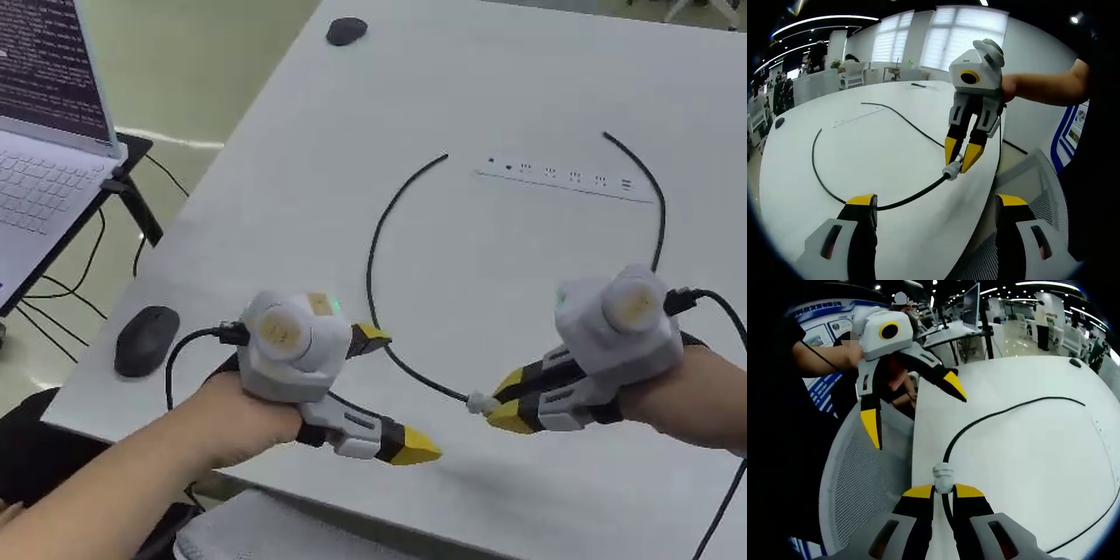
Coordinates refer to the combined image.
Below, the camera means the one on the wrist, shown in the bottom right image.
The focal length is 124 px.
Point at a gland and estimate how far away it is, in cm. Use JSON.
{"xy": [943, 476], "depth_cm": 11.3}
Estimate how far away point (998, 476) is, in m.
0.202
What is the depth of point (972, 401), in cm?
34.5
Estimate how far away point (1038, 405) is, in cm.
26.4
